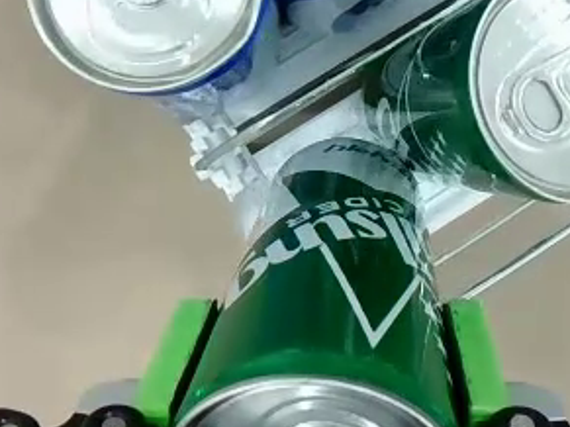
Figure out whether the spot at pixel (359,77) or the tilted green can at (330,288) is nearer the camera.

tilted green can at (330,288)

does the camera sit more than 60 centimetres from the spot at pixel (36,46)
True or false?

False.

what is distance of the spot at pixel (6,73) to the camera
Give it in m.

0.282

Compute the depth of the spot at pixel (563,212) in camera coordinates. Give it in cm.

28.4

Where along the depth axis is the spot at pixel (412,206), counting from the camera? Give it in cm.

18.1

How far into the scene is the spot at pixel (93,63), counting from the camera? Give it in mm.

143

